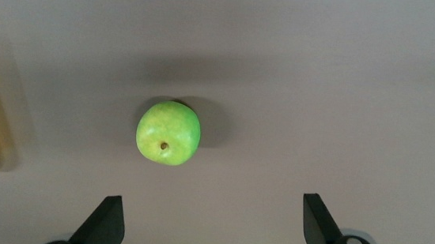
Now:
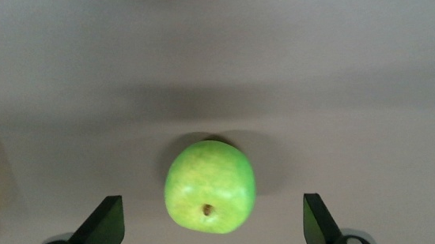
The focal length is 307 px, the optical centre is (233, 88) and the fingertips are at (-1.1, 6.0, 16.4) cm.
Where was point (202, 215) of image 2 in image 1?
[159, 148]
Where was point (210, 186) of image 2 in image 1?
[164, 127]
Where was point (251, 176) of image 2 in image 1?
[197, 126]
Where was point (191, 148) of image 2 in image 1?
[156, 105]
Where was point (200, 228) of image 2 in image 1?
[158, 159]
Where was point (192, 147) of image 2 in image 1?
[157, 104]
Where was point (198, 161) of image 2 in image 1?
[158, 111]
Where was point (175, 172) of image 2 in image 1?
[143, 119]
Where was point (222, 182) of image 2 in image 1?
[173, 126]
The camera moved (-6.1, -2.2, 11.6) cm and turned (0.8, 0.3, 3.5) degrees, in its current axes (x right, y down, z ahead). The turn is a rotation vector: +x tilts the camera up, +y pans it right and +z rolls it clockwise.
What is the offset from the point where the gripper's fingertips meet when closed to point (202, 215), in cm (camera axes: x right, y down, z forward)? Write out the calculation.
In image 1: (159, 148)
Lens distortion: small
With the camera's turn undone = (159, 148) rotated by (-0.8, -0.3, -3.5) degrees = (161, 157)
Parallax in y = 157 - 215 = -58 px
Pixels from centre = 157 - 88 = 69 px
Depth = (focal length * move down - pixels from centre * move ahead) / parallax = (307 * (-2.2) - 69 * 11.6) / (-58) = (-675.4 - 800.4) / (-58) = -1475.8 / (-58) = 25.4 cm
Right of the camera = (x - centre x) * depth / focal length = (202 - 233) * 25.4 / 307 = -2.6 cm
Down from the camera = (y - centre y) * depth / focal length = (215 - 88) * 25.4 / 307 = 10.5 cm
From the fingertips = (right, down, depth) - fingertips = (-2.6, 10.5, 25.4) - (-1.1, 6.0, 16.4) = (-1.5, 4.5, 9.0) cm
Would the fingertips close on that exact spot? no
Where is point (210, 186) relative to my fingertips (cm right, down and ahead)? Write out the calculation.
In image 1: (164, 127)
Lens distortion: small
With the camera's turn undone = (164, 127) rotated by (-0.8, -0.3, -3.5) degrees = (165, 136)
Parallax in y = 136 - 186 = -50 px
Pixels from centre = 136 - 88 = 48 px
Depth = (focal length * move down - pixels from centre * move ahead) / parallax = (307 * (-2.2) - 48 * 11.6) / (-50) = (-675.4 - 556.8) / (-50) = -1232.2 / (-50) = 24.6 cm
Right of the camera = (x - centre x) * depth / focal length = (210 - 233) * 24.6 / 307 = -1.8 cm
Down from the camera = (y - centre y) * depth / focal length = (186 - 88) * 24.6 / 307 = 7.9 cm
From the fingertips = (right, down, depth) - fingertips = (-1.8, 7.9, 24.6) - (-1.1, 6.0, 16.4) = (-0.7, 1.9, 8.2) cm
Would the fingertips close on that exact spot? no
